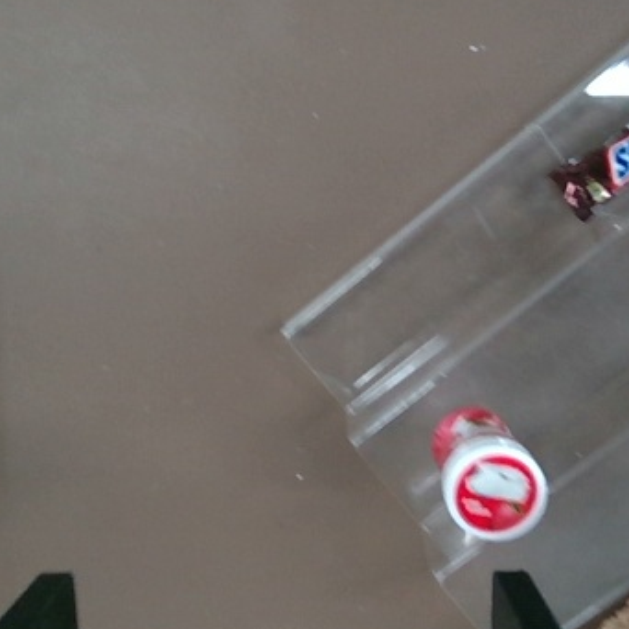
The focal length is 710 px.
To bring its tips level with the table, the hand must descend 39 cm.
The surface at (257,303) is 0 cm above the table.
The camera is 54 cm above the table.
